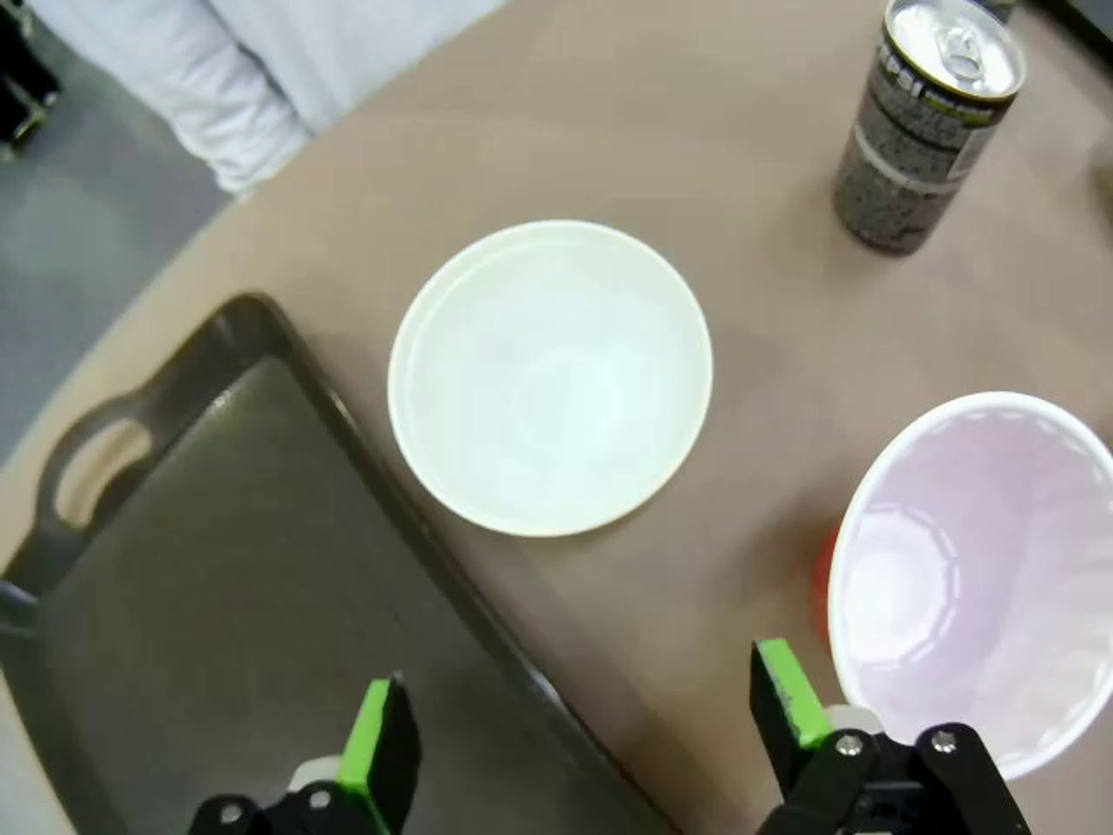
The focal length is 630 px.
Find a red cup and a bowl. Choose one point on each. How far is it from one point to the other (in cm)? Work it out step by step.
Red cup: at (973, 574), depth ≈ 20.3 cm
Bowl: at (548, 374), depth ≈ 25.1 cm
Difference across the image ≈ 18.2 cm
Depth difference = 25.1 − 20.3 = 4.8 cm
Distance = √(difference across the image² + depth difference²) = √(18.2² + 4.8²) = 18.8 cm
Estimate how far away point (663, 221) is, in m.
0.269
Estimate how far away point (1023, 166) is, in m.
0.248
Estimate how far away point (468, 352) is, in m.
0.225
